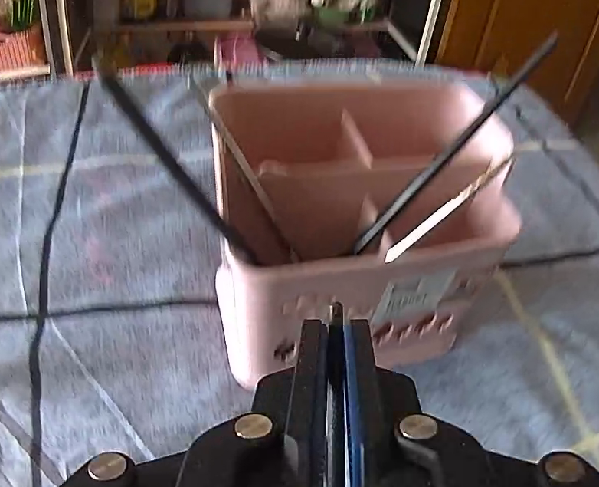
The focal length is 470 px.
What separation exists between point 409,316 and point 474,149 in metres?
0.100

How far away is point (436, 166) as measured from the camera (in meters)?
0.202

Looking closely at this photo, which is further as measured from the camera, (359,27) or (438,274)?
(359,27)

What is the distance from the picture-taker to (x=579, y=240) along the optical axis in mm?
374

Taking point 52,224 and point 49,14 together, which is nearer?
point 52,224

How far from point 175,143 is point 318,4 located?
1.192 meters

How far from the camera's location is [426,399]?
0.269m

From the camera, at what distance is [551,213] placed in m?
0.396

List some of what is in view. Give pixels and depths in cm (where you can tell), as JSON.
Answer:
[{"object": "pink caddy", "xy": [366, 288], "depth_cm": 21.5}, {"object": "silver utensil", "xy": [443, 215]}]

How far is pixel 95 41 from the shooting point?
1308mm

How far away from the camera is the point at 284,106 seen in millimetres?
238

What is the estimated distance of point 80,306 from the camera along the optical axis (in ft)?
0.939

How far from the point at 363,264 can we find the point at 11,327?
23.4 centimetres

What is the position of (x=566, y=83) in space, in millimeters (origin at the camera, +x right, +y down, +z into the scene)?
(1053, -624, 1575)

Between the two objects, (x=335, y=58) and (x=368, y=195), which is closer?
(x=368, y=195)

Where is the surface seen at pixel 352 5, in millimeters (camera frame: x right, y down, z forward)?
(165, -779, 1405)

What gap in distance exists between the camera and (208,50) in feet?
4.773

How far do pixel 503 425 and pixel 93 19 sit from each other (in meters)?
1.490
